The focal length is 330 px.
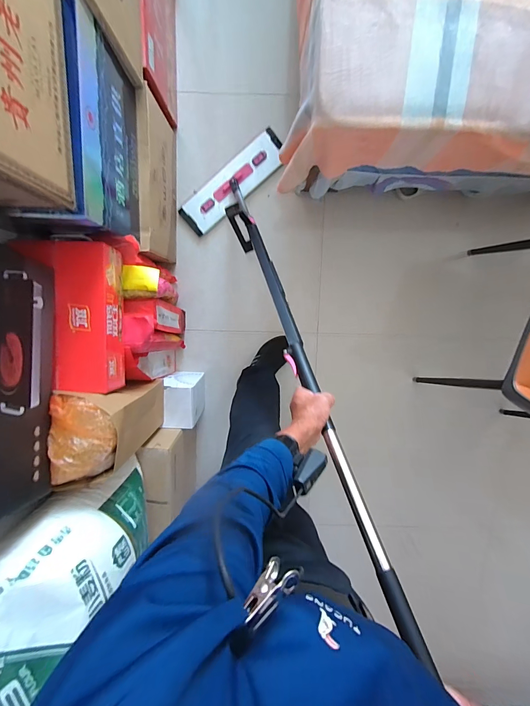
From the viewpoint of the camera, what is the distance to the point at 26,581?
609mm

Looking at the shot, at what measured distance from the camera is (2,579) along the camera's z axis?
1.923ft

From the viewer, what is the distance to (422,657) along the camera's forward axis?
1.363ft

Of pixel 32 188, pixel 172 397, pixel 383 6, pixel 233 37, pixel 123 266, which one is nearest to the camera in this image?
pixel 32 188

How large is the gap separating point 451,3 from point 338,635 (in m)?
0.995

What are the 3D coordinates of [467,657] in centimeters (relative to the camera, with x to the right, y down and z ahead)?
(90.2, 135.8, 145.8)

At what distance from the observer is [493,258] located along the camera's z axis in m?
1.200

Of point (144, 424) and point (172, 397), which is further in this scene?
point (172, 397)

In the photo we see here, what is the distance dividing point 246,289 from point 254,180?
0.372 meters

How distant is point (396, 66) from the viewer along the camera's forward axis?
0.637 meters

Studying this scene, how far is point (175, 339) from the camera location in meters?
1.164

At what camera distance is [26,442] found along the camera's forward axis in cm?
64.2

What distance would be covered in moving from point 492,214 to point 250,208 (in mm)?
837

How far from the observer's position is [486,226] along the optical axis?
1.154 meters

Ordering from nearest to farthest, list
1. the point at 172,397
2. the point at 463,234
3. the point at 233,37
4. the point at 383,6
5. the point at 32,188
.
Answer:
the point at 32,188 → the point at 383,6 → the point at 172,397 → the point at 463,234 → the point at 233,37

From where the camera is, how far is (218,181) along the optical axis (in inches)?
44.83

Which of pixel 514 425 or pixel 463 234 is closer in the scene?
pixel 463 234

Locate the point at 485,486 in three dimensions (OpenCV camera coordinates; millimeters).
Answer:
(1068, 646, 1589)

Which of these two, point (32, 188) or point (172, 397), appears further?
point (172, 397)

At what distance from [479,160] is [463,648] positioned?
77.27 inches

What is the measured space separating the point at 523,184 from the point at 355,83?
779 mm

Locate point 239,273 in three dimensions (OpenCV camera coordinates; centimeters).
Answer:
(-9.3, -29.3, 120.7)

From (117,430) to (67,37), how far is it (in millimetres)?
736
